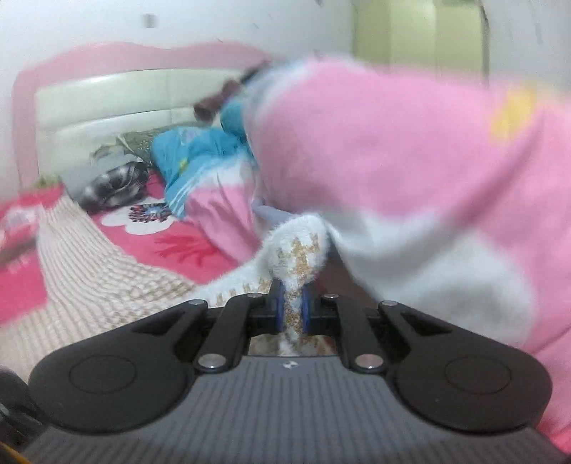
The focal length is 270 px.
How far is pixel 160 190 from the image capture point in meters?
0.660

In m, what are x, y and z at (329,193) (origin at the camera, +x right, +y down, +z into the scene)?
(0.030, -0.025, 0.199)

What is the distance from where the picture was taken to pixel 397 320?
0.248 feet

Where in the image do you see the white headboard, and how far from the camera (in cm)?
(106, 104), 82.3 cm

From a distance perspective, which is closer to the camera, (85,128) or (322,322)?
(322,322)

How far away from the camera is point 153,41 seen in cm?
90.7

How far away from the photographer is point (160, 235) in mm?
457

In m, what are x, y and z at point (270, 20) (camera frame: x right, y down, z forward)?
(-0.124, -1.260, 1.267)

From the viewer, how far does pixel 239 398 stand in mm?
47

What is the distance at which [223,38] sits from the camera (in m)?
1.134

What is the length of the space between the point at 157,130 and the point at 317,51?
1272mm

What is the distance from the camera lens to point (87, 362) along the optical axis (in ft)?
0.153

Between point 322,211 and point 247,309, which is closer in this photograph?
point 247,309

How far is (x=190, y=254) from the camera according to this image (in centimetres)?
40.3

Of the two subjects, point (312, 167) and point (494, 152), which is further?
point (312, 167)

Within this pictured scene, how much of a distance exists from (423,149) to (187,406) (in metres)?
0.177

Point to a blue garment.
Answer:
(192, 157)

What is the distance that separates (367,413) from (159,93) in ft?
4.166

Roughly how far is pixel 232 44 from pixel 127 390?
1523mm
